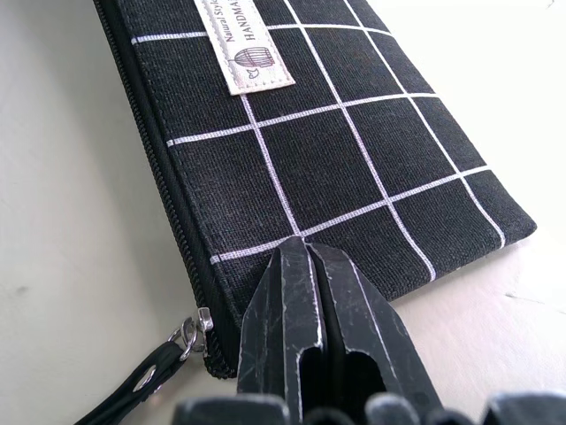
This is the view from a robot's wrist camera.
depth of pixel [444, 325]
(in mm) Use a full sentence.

From the viewpoint of this photo, pixel [444, 325] is 117mm away.

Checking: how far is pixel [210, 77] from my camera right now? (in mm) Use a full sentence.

The photo places pixel [210, 77] at a depth of 113mm.

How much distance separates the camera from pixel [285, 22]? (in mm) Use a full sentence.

Seen from the camera, pixel [285, 22] lies at a depth of 136mm.

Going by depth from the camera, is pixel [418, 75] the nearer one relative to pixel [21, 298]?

No.

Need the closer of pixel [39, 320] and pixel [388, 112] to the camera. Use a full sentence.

Of the two, pixel [39, 320] and pixel [388, 112], the one nearest the camera is pixel [39, 320].

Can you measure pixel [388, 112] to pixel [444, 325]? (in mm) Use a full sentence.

The direct distance between pixel [388, 112] and pixel [444, 325] works out to 79mm.

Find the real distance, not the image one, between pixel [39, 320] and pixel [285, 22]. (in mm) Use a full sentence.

distance from pixel [39, 320] to pixel [285, 22] is roughly 132mm

